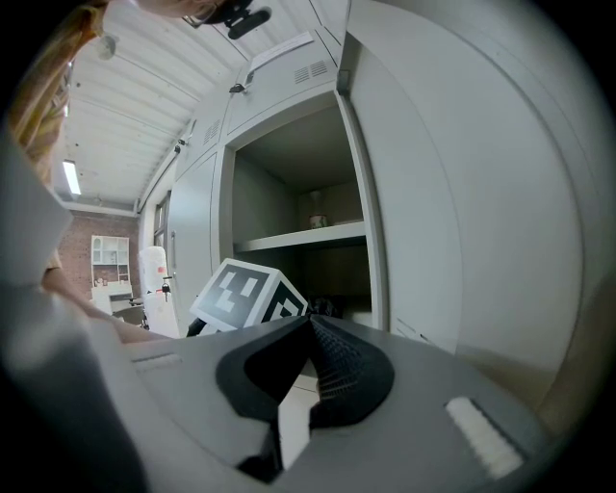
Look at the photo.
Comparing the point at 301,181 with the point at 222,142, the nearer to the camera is the point at 222,142.
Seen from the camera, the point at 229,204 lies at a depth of 25.6 centimeters.
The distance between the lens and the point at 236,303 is 10.8 centimeters.
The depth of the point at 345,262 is 54.6 centimeters.
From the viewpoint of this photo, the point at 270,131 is 22.9 centimeters away.
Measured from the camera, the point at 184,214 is 30.5 centimeters away.
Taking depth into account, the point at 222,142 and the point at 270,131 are 12.2 centimeters apart.
